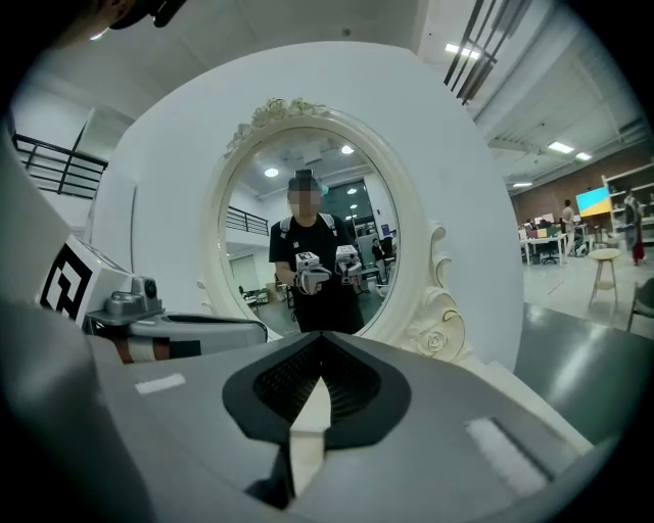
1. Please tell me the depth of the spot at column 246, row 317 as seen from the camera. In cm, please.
36.0 centimeters.
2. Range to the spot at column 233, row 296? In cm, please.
36.7 centimeters.
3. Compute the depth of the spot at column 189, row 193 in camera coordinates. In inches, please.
15.3 inches.
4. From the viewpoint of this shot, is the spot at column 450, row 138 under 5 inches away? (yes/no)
No.
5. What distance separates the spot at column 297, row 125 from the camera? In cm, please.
32.0 centimeters.
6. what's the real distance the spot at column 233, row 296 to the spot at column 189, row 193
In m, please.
0.374 meters.
